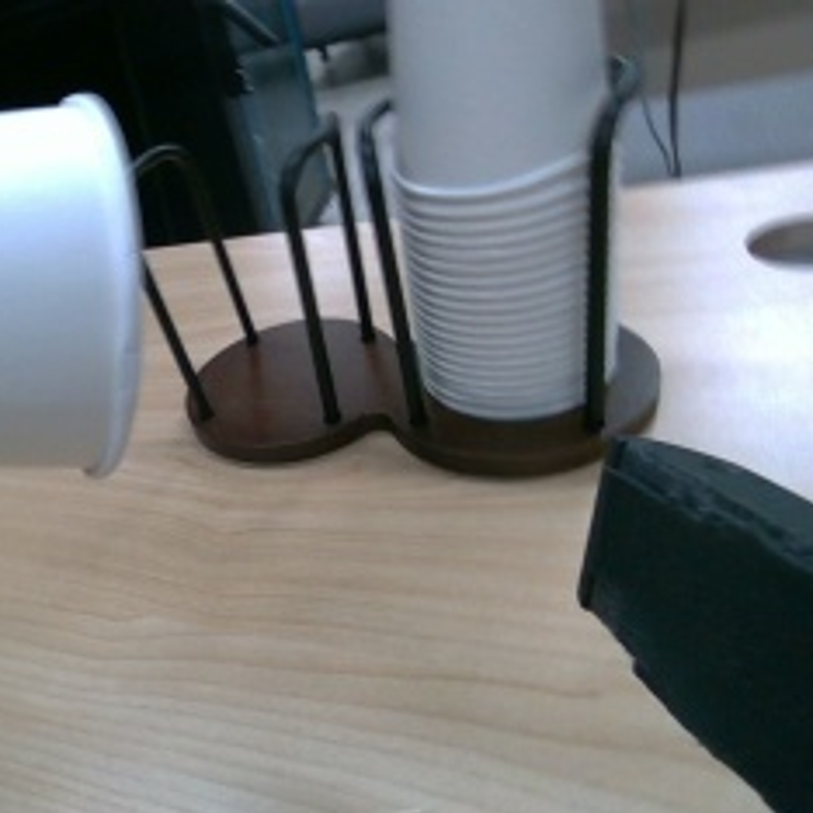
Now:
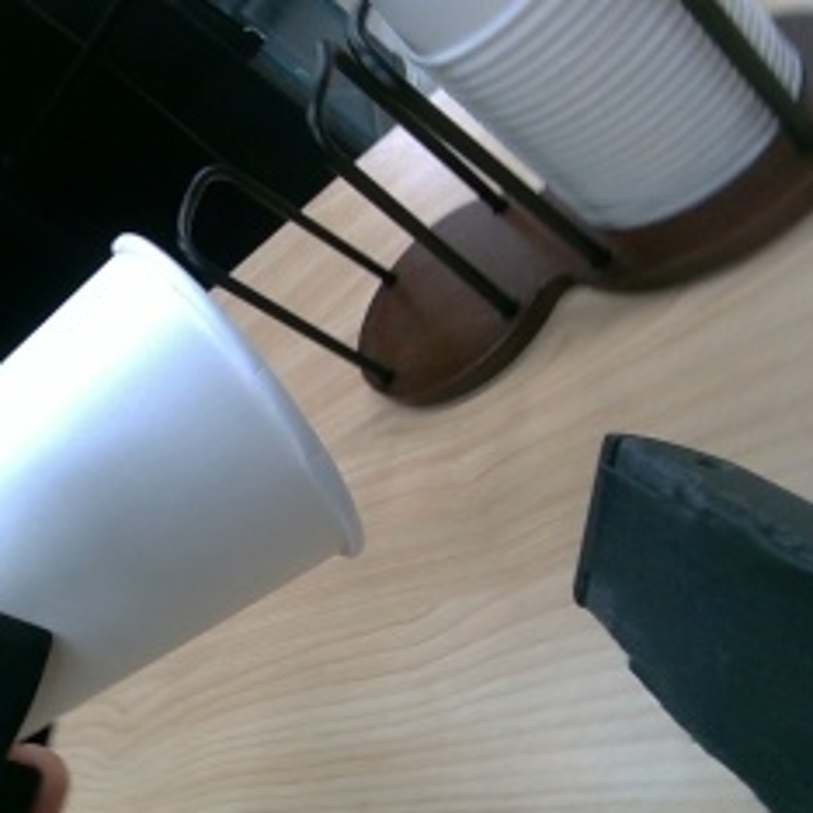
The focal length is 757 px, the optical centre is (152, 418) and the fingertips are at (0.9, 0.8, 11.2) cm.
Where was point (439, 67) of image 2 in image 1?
[408, 194]
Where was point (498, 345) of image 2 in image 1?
[307, 439]
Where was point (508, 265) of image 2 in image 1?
[350, 384]
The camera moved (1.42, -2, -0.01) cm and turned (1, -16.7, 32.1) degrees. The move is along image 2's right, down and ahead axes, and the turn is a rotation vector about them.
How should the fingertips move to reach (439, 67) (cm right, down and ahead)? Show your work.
In image 1: (408, 194)
Lens distortion: small
Corrected for the turn = (408, 194) rotated by (-1, 16.7, -32.1) degrees = (486, 3)
Shift in y = 3 - 67 = -64 px
Pixels from centre = 3 - 418 = -415 px
Depth = (focal length * move down - pixels from centre * move ahead) / shift = (757 * (-2) - (-415) * (-0.01)) / (-64) = (-1514 - 4.15) / (-64) = -1518.15 / (-64) = 23.7 cm
Right of the camera = (x - centre x) * depth / focal length = (439 - 152) * 23.7 / 757 = 9.0 cm
Down from the camera = (y - centre y) * depth / focal length = (67 - 418) * 23.7 / 757 = -11.0 cm
Offset = (right, down, depth) - fingertips = (9.0, -11.0, 23.7) - (0.9, 0.8, 11.2) = (8.1, -11.8, 12.5) cm
If I closed now, would that point be between the fingertips? no
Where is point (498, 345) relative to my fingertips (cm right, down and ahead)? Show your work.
In image 1: (307, 439)
Lens distortion: small
Corrected for the turn = (307, 439) rotated by (-1, 16.7, -32.1) degrees = (536, 295)
Shift in y = 295 - 345 = -50 px
Pixels from centre = 295 - 418 = -123 px
Depth = (focal length * move down - pixels from centre * move ahead) / shift = (757 * (-2) - (-123) * (-0.01)) / (-50) = (-1514 - 1.23) / (-50) = -1515.23 / (-50) = 30.3 cm
Right of the camera = (x - centre x) * depth / focal length = (498 - 152) * 30.3 / 757 = 13.8 cm
Down from the camera = (y - centre y) * depth / focal length = (345 - 418) * 30.3 / 757 = -2.9 cm
Offset = (right, down, depth) - fingertips = (13.8, -2.9, 30.3) - (0.9, 0.8, 11.2) = (12.9, -3.7, 19.1) cm
If I closed now, would that point be between the fingertips? no
